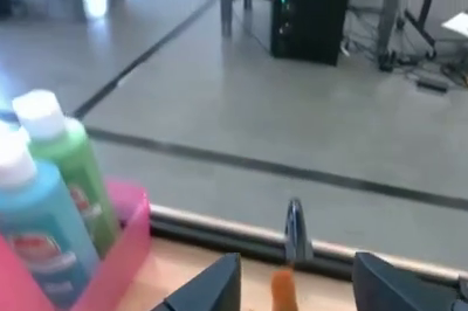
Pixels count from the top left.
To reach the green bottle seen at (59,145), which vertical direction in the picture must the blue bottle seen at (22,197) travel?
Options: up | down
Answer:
up
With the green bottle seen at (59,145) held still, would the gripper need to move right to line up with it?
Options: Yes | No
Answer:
No
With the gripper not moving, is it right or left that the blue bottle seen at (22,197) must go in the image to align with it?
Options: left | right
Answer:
right
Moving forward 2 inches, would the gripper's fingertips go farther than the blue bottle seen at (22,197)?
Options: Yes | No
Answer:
No
